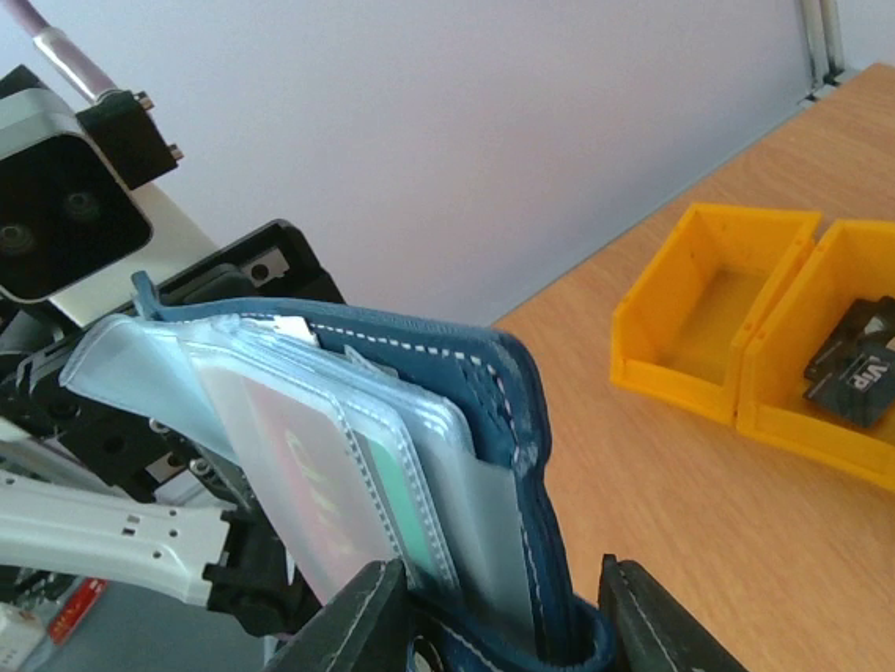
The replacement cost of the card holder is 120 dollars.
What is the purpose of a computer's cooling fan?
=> A cooling fan moves air through the computer to carry heat away from its components.
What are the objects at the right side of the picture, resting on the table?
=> Two yellow bins, one containing dark cards
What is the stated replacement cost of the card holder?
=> The stated replacement cost is 120 dollars.
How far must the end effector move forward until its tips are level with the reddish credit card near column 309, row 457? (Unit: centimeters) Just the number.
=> 2.1
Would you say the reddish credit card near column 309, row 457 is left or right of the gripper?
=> left
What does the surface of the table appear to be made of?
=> Wood or wood laminate
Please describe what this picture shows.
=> A robotic gripper holds an open blue card holder with clear plastic sleeves above a wooden table, with another robotic arm at the left and two yellow bins at the right.
